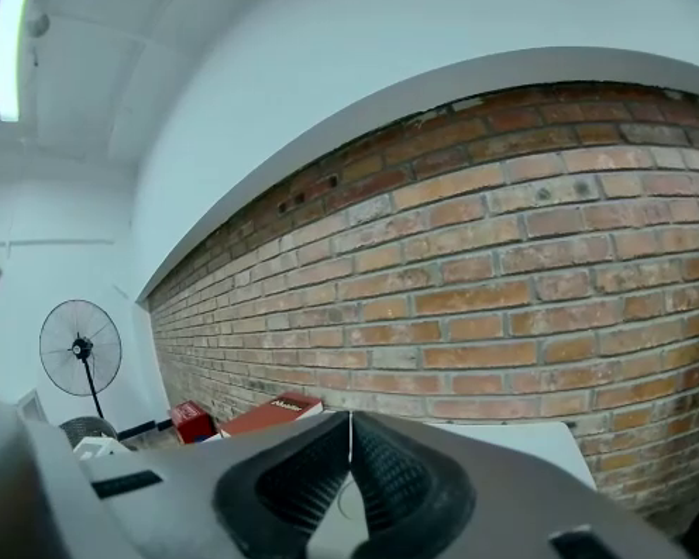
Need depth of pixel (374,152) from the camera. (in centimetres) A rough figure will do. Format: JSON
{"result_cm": 47}
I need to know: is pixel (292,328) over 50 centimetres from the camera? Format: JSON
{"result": true}
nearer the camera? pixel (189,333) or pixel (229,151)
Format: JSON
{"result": "pixel (229,151)"}
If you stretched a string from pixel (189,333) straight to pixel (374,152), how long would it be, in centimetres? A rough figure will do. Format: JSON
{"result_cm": 128}
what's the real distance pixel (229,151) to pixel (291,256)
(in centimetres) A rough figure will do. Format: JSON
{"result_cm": 38}
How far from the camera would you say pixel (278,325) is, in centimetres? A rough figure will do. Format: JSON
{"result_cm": 63}
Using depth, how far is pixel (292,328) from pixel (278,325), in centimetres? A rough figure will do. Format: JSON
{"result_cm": 6}
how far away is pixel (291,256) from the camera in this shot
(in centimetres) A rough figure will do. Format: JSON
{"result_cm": 60}
